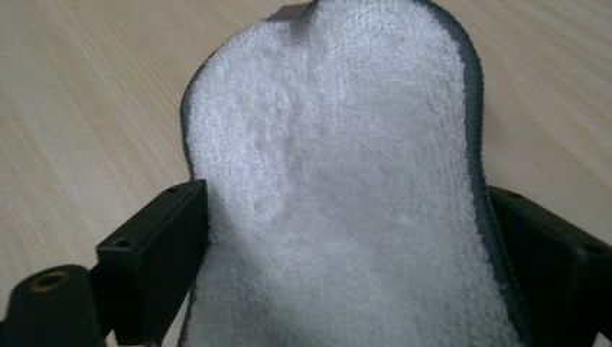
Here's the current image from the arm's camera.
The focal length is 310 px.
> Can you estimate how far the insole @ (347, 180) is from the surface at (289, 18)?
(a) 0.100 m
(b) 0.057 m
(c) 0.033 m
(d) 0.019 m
b
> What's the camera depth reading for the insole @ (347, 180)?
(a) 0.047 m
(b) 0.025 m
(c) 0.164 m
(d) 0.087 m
d
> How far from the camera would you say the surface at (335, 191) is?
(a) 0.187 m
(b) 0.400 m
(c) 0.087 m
c
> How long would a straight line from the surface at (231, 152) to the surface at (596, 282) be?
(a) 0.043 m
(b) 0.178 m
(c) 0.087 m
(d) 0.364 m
c
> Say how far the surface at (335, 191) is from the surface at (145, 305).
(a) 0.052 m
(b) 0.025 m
a
